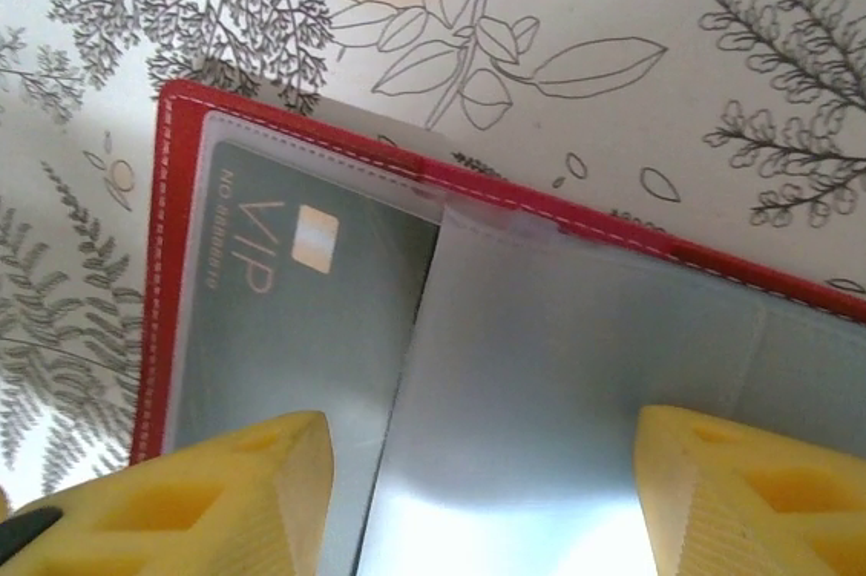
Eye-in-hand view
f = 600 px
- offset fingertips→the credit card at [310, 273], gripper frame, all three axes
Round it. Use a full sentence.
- Seen from the gripper's frame, the fingertips reach the credit card by moving 3 centimetres left, 1 centimetre up and 2 centimetres forward.
